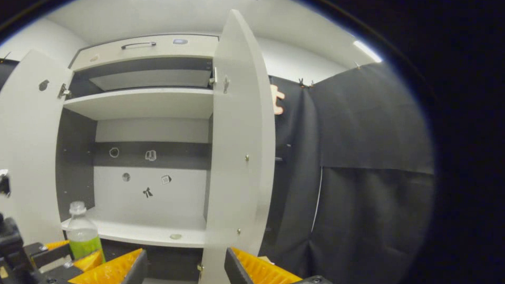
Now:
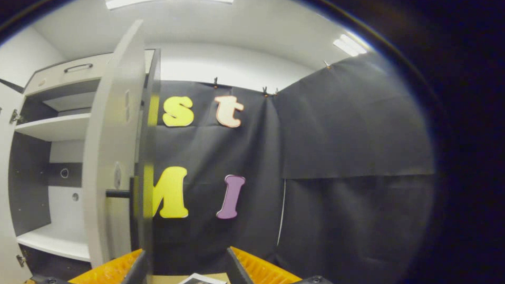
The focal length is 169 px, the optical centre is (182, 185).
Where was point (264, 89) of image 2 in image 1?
[301, 80]
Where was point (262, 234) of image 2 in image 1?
[299, 219]
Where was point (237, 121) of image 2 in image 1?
[280, 109]
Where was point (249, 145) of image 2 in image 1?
[290, 133]
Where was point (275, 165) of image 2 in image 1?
[313, 153]
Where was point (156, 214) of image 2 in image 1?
hidden
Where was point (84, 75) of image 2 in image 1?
[147, 52]
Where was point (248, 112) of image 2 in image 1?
[288, 101]
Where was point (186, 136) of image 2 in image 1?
hidden
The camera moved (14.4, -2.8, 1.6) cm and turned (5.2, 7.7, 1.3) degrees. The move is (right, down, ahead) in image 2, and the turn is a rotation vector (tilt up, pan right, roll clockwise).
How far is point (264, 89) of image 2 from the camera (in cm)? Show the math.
In image 1: (301, 80)
Lens distortion: too large to triangulate
Depth by eye ≈ 92.5 cm
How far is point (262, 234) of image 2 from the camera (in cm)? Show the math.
In image 1: (299, 219)
Lens distortion: too large to triangulate
Depth by eye ≈ 98.7 cm
